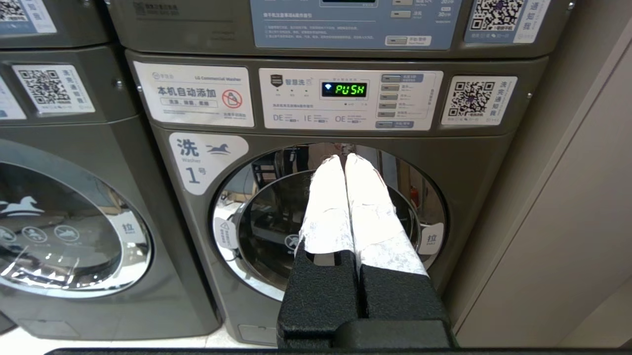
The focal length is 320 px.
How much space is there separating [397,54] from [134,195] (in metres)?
0.615

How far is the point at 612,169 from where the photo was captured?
1.896 feet

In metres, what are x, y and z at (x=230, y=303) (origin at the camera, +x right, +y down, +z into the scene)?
(-0.246, 0.377, 0.951)

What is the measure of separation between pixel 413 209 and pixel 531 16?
392 millimetres

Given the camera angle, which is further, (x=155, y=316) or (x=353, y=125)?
(x=155, y=316)

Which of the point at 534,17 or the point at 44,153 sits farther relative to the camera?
the point at 44,153

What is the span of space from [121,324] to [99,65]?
88.6 centimetres

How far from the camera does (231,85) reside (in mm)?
511

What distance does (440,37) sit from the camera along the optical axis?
1.476 ft

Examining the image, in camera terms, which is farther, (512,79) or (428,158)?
(428,158)

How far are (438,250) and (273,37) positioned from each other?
1.939 feet

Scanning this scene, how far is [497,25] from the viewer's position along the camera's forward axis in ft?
1.450

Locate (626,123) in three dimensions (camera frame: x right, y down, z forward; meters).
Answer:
(0.517, -0.089, 0.520)

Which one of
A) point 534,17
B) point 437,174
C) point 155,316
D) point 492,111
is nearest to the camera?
point 534,17

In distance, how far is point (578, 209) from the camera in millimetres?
643

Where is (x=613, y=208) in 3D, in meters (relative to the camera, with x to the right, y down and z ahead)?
(0.607, 0.065, 0.636)

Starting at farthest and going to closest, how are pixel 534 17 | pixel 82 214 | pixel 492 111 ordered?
pixel 82 214 > pixel 492 111 > pixel 534 17

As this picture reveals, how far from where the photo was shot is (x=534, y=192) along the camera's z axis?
0.627 m

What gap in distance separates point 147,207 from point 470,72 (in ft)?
2.327

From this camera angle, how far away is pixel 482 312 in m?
0.907

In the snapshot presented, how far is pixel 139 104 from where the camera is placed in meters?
0.618

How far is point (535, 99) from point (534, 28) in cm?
17.1

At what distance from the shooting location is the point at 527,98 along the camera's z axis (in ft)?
1.740
